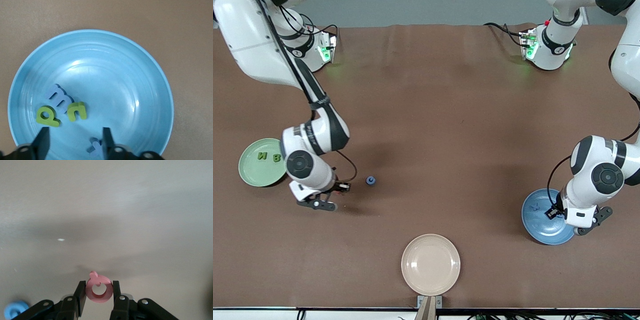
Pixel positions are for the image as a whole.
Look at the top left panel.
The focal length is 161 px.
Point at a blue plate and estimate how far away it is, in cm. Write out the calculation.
Position in the image: (125, 83)
Edge pixels: (10, 129), (165, 75)
Span in pixels = √((165 - 10)² + (129 - 75)²) = 164 px
True span ≈ 19.6 cm
Distance = focal length × true span / span in pixels = 161 × 19.6 / 164 = 19.2 cm
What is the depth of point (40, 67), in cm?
20.4
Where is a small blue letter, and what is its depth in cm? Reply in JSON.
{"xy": [94, 147], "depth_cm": 21.4}
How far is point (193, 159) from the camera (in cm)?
21.7
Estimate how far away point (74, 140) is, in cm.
21.9
